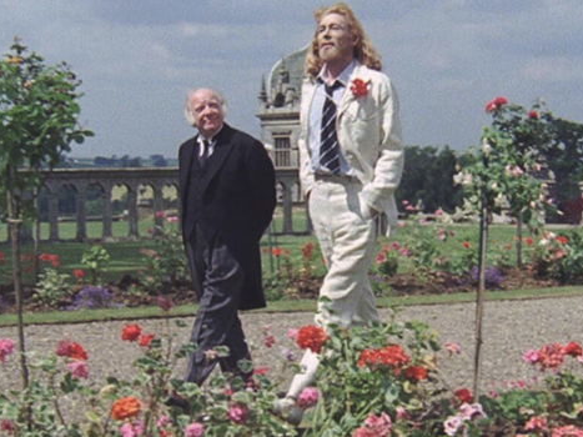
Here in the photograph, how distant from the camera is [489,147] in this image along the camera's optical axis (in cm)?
579

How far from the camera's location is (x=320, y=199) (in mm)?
5684

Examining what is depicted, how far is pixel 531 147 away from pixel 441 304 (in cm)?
556

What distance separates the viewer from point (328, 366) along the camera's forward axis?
480cm

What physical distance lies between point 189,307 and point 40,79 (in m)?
5.94

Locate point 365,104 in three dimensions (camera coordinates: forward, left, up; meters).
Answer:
(5.56, -0.36, 0.56)

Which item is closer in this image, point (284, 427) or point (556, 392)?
point (284, 427)

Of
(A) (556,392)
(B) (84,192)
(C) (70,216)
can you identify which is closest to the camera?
(A) (556,392)

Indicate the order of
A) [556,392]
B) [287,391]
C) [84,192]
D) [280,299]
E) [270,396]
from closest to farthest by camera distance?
[270,396] < [556,392] < [287,391] < [280,299] < [84,192]

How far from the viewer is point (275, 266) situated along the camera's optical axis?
561 inches

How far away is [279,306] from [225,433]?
22.6 ft

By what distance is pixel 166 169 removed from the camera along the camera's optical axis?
2064 cm

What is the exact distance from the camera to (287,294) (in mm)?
12216

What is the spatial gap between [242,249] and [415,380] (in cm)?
171

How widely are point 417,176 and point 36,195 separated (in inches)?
1427

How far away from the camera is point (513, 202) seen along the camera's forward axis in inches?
275

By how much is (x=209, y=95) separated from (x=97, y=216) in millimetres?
19939

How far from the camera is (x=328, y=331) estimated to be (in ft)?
16.7

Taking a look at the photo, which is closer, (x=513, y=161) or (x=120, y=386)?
(x=120, y=386)

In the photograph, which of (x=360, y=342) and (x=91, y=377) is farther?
(x=91, y=377)

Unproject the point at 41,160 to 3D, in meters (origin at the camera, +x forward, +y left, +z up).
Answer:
(5.54, 1.19, 0.28)

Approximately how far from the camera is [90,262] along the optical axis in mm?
12166

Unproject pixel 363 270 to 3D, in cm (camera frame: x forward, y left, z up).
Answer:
(566, -36, -26)
